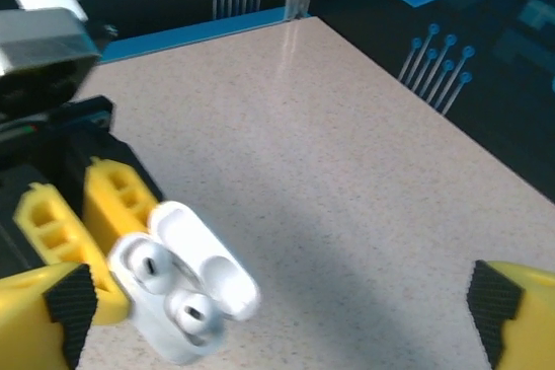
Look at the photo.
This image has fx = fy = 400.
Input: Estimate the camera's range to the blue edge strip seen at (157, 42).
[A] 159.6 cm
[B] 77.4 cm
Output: [B]
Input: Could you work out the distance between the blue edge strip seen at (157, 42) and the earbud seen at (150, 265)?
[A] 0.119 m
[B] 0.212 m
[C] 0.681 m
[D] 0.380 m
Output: [C]
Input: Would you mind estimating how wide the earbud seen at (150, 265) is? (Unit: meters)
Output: 0.016 m
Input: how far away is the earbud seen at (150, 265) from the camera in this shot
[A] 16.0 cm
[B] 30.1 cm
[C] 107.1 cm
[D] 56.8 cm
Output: [A]
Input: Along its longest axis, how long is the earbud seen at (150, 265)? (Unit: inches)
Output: 0.9 in
